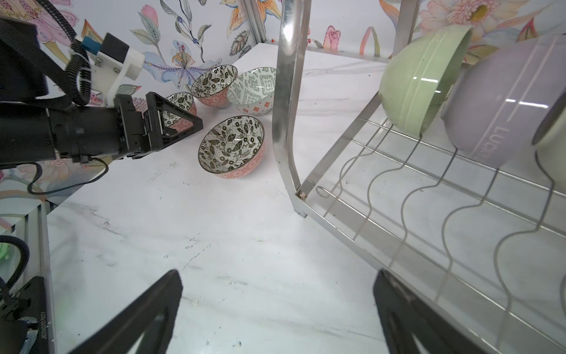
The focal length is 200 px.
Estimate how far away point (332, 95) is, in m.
0.408
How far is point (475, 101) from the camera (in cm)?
18.4
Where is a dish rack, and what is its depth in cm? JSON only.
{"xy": [468, 270], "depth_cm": 20.1}
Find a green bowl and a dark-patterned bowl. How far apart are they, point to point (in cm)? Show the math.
Green bowl: at (419, 78), depth ≈ 20.1 cm
Dark-patterned bowl: at (230, 150), depth ≈ 37.7 cm
Gap in the image plane ≈ 23.9 cm
Depth gap = 37.7 - 20.1 = 17.6 cm
Total distance = √(gap in the image plane² + depth gap²) = √(23.9² + 17.6²) = 29.7 cm
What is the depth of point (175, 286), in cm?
9.1
